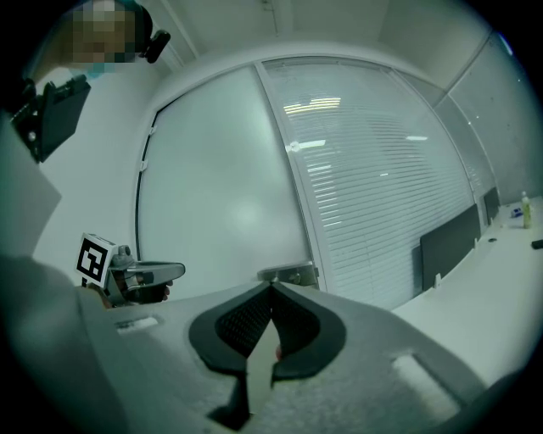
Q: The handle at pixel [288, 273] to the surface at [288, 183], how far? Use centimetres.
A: 30.1 cm.
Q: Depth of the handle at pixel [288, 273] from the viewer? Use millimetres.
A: 342 mm.
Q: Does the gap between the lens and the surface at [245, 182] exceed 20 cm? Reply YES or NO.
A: YES.
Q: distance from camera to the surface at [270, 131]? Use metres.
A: 0.487 m.
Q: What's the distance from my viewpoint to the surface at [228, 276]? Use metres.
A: 0.430 m.
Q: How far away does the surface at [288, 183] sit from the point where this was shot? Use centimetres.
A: 45.2 cm.
